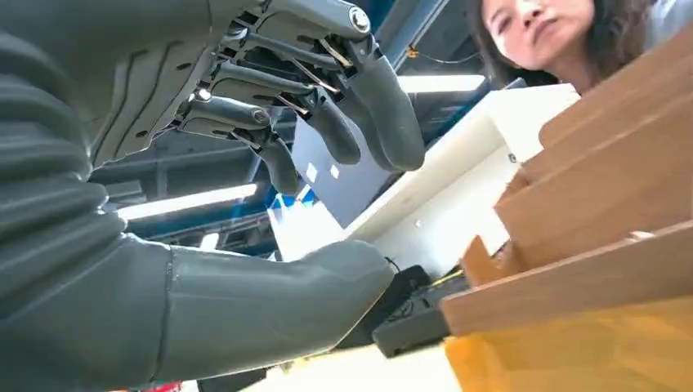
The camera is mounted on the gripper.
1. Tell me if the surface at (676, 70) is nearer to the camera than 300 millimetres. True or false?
True
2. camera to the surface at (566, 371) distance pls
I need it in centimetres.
It's roughly 11 centimetres from the lens.
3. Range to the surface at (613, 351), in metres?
0.10 metres from the camera.
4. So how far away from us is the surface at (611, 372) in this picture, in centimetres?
Somewhere near 10 centimetres.
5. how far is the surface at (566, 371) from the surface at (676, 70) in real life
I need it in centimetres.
That's roughly 15 centimetres.
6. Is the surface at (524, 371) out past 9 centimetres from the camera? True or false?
True
